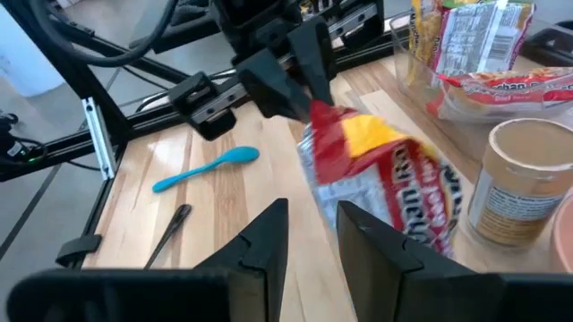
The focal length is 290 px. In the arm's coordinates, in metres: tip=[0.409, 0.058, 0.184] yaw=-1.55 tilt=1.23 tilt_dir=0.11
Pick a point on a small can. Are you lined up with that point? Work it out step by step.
Small can: pixel (524, 183)
Where the gripper would land if it went straight down: below the picture
Gap right in the picture ≈ 0.140 m
Gap up in the picture ≈ 0.077 m
Picture right, in the arm's axes = (cos(yaw), sin(yaw)) = (cos(-1.55), sin(-1.55)) = (0.021, -1.000)
Picture up, in the arm's axes = (-sin(yaw), cos(yaw)) = (1.000, 0.021)
Move = gap right × picture right + gap up × picture up = 0.140 × (0.021, -1.000) + 0.077 × (1.000, 0.021) = (0.080, -0.138) m
New position = tip + move = (0.409, 0.058) + (0.080, -0.138) = (0.489, -0.080) m
Distance to move = √(0.080² + (-0.138)²) = 0.160 m
Lined up (within 0.02 m)? 0.160 ≥ 0.02, so no
